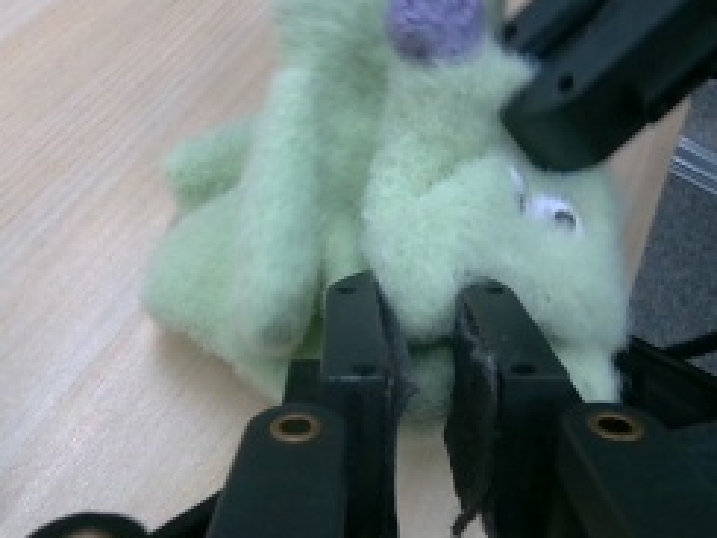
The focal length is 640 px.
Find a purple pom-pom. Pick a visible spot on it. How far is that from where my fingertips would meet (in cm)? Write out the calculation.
Where the fingertips would meet: at (418, 322), depth ≈ 11.4 cm
Purple pom-pom: at (436, 13), depth ≈ 8.6 cm
Forward = object depth - fingertip depth = 8.6 - 11.4 = -2.8 cm
Right of the fingertips ≈ 0.0 cm
Down from the fingertips ≈ -4.4 cm
Straight-line distance = sqrt(forward^2 + right^2 + down^2) = sqrt((-2.8)^2 + 0.0^2 + (-4.4)^2) = 5.2 cm
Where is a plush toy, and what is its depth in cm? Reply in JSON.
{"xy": [371, 177], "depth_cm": 9.8}
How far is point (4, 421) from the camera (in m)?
0.13
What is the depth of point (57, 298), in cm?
14.8
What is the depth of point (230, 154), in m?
0.15
